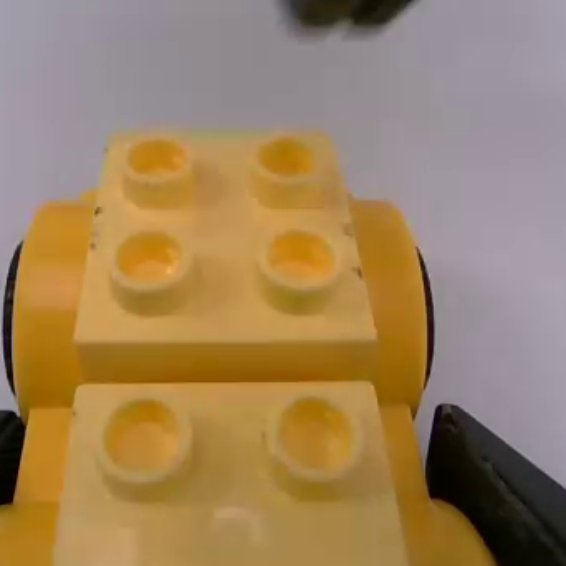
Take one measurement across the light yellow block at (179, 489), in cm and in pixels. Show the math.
Real span: about 3.1 cm
Opposite edges: (63, 489), (393, 489)
Span in pixels = 393 - 63 = 330 px
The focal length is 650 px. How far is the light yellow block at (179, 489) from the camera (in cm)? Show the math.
Depth = focal length * real span / span in pixels = 650 * 3.1 / 330 = 6.1 cm
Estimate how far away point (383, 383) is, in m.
0.083
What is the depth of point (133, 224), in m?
0.076
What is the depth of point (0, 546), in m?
0.066
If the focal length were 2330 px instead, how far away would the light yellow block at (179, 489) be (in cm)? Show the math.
Depth = focal length * real span / span in pixels = 2330 * 3.1 / 330 = 21.9 cm
